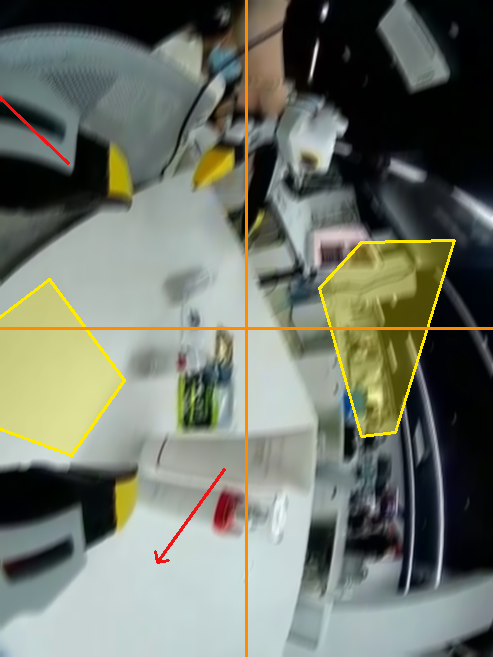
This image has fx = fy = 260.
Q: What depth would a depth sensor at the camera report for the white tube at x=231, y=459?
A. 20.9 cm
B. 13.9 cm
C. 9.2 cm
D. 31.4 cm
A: A
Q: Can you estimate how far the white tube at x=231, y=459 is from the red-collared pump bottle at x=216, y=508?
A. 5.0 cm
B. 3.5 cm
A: A
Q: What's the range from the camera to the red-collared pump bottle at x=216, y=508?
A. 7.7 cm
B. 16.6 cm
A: B
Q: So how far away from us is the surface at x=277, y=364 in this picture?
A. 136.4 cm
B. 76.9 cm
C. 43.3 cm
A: B
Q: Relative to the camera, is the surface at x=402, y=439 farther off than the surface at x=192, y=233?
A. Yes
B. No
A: A
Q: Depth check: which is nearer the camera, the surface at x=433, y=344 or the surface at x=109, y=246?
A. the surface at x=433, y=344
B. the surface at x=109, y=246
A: B
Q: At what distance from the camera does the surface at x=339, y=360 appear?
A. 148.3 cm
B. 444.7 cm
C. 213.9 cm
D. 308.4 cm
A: D
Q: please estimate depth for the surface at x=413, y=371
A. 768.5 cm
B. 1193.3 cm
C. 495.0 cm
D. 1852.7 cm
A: C
